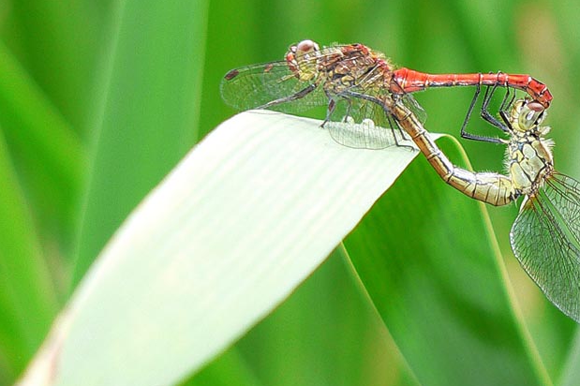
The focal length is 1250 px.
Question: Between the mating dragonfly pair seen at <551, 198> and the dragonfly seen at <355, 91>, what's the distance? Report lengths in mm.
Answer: That's roughly 39 mm.

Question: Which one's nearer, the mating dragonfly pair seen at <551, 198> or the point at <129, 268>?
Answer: The point at <129, 268>, by the look of it.

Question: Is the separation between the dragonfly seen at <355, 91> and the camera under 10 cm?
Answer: No.

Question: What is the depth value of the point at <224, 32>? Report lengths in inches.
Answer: Approximately 7.6 in.

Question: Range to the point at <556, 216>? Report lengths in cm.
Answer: Somewhere near 19.4 cm.

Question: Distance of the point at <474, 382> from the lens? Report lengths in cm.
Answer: The point at <474, 382> sits about 13.5 cm away.

